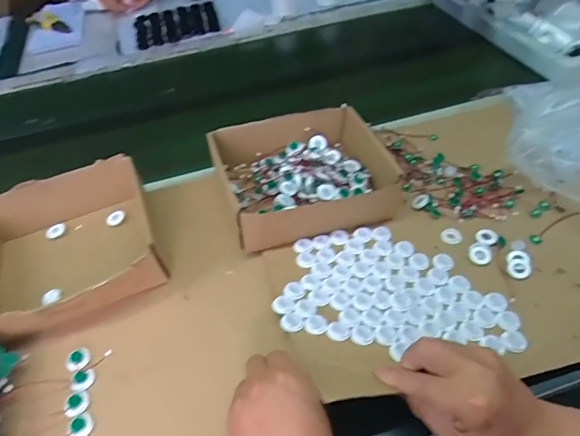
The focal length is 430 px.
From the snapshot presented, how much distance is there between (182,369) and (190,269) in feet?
0.409

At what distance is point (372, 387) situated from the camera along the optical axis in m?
0.379

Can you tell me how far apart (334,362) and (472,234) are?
0.256 metres

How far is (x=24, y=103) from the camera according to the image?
0.882 meters

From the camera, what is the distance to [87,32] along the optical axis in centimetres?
103.5

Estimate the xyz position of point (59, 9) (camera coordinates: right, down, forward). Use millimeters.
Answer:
(-596, -537, 1117)

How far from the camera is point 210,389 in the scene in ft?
1.404

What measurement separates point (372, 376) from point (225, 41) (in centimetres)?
79.5

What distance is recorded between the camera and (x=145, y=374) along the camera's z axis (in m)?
0.448

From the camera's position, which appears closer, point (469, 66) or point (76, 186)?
point (76, 186)

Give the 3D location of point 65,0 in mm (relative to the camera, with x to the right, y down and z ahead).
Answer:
(-584, -566, 1124)

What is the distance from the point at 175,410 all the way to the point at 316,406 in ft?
0.521

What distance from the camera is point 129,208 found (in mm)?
596

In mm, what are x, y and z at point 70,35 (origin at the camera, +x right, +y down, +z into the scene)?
(-522, -433, 1027)

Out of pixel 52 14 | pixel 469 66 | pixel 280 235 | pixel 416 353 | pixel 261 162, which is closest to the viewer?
pixel 416 353

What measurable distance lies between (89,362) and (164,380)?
87 mm

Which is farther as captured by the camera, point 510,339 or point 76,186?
point 76,186

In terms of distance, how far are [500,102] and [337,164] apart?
33.8 cm

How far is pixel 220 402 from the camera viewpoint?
1.370 ft

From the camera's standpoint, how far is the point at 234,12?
1.018m

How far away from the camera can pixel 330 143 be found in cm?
64.4

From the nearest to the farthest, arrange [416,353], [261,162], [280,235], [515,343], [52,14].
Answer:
[416,353], [515,343], [280,235], [261,162], [52,14]

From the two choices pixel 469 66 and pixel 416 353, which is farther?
pixel 469 66
